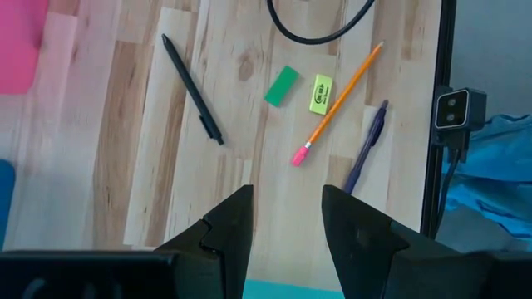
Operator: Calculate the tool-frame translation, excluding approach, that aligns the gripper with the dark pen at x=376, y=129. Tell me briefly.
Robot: Shift 12.5 cm right and 3.4 cm down.
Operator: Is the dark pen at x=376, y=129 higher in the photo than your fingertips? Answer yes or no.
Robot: Yes.
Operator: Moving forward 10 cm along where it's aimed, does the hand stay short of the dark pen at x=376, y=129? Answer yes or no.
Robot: Yes.
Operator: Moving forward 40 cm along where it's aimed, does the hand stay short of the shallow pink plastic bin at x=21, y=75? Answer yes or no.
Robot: No.
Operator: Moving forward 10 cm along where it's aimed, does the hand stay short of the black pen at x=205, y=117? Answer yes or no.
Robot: Yes.
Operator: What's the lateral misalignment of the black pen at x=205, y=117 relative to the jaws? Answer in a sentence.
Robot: The left-right offset of the black pen at x=205, y=117 with respect to the end effector is 8.3 cm left.
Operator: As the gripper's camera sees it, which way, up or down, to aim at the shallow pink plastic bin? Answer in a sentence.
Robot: To be aimed dead at the shallow pink plastic bin, I should move in my camera view up.
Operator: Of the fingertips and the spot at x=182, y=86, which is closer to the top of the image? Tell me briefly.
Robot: The spot at x=182, y=86 is nearer the top of the image than the fingertips.
